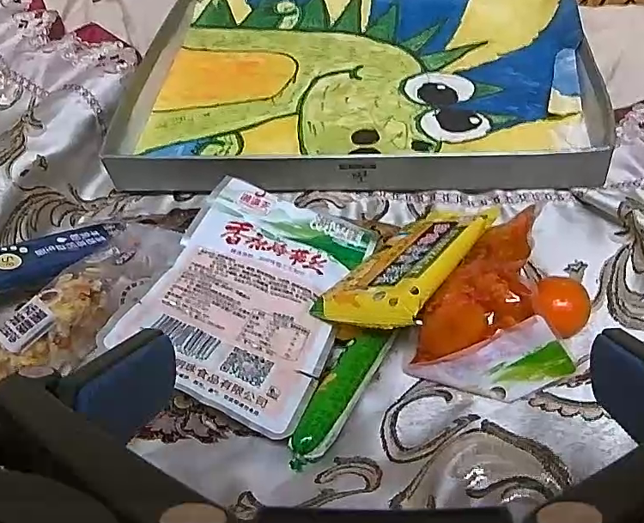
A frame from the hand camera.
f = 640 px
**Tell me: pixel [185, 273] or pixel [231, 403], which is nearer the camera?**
pixel [231, 403]

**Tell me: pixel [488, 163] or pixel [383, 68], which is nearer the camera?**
pixel [488, 163]

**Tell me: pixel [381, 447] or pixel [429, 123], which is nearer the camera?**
pixel [381, 447]

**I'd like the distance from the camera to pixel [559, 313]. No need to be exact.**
approximately 0.29 meters

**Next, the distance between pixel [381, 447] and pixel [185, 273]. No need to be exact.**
approximately 0.13 meters

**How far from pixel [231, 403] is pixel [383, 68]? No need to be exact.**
approximately 0.33 meters

